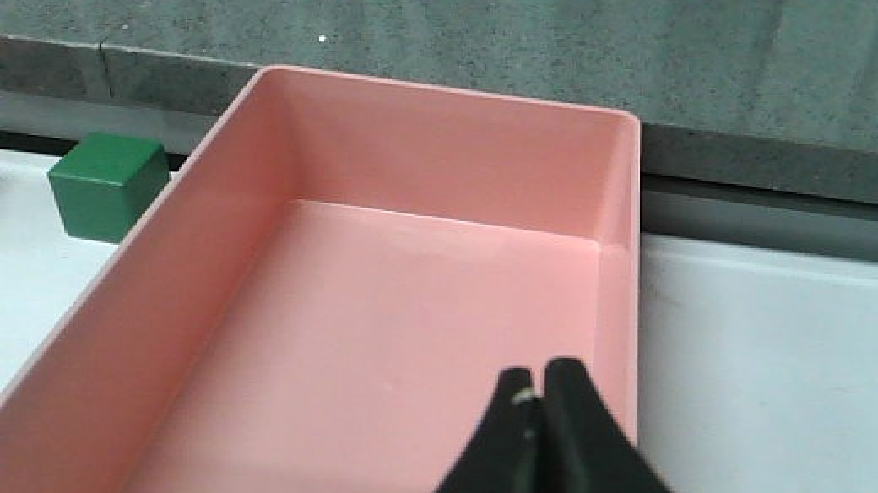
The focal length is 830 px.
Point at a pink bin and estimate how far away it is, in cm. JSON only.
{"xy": [276, 367], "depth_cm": 45.4}
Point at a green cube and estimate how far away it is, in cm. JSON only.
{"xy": [107, 181], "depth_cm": 50.4}
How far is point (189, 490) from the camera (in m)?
0.392
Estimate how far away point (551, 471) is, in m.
0.090
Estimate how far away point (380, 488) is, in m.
0.401
